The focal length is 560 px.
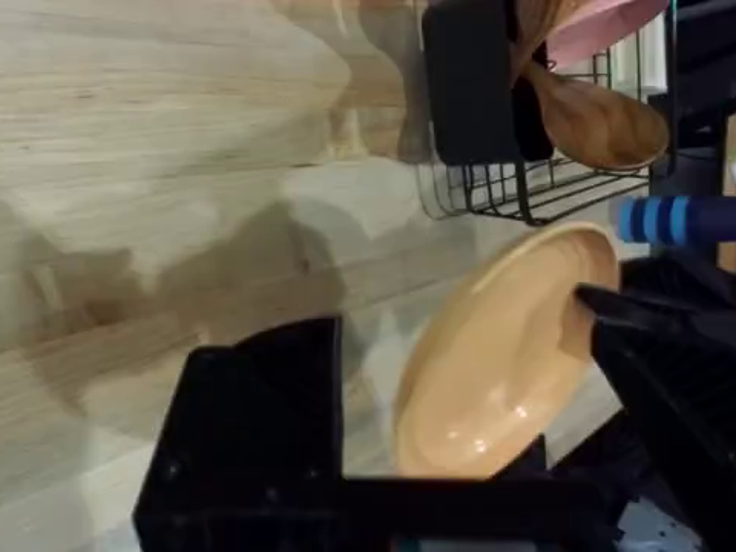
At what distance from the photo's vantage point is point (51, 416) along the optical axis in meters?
0.34

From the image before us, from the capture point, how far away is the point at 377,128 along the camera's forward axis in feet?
1.73

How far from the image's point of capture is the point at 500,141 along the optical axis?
47.5cm

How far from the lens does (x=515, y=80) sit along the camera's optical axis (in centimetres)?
45.6

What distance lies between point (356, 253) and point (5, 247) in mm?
283

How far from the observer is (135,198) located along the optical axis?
0.37m

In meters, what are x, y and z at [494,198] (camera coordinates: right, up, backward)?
(0.148, 0.091, -0.666)

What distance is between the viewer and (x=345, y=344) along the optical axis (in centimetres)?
51.4

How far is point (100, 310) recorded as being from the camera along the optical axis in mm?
361

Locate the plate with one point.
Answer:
(502, 368)

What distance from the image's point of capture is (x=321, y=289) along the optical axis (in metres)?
0.49

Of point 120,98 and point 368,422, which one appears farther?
point 368,422

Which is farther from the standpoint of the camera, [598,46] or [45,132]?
[598,46]

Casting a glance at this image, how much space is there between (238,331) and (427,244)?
0.775 feet

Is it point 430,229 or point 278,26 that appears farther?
point 430,229

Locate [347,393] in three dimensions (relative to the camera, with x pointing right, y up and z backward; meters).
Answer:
(-0.020, -0.109, -0.519)

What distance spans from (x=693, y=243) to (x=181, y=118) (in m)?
0.77

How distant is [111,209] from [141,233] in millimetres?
26

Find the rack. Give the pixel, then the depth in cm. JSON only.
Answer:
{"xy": [517, 175], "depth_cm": 53.4}
